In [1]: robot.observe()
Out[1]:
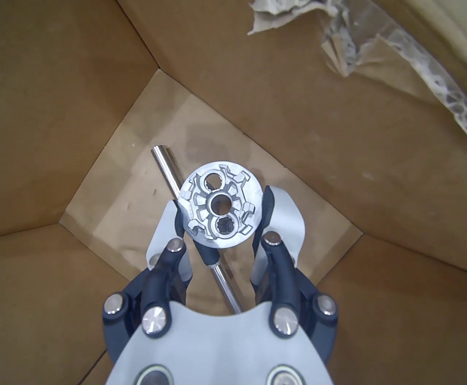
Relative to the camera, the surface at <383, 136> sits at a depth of 0.063 m.
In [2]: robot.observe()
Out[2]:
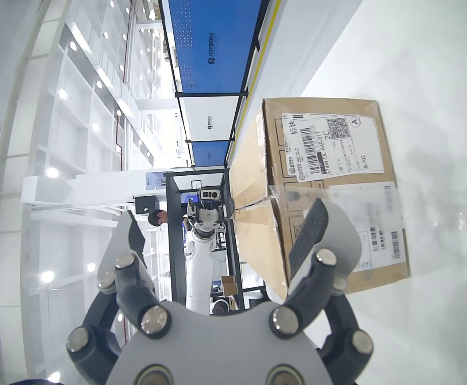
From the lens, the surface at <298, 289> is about 0.068 m away.
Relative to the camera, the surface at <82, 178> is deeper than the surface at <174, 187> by 2.454 m.
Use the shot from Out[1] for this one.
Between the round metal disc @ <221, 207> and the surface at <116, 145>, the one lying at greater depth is the surface at <116, 145>.
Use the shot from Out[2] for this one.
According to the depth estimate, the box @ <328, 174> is 0.214 m from the camera.
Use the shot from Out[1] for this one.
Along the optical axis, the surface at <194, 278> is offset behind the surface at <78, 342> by 0.073 m.
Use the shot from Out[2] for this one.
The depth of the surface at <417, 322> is 0.195 m.
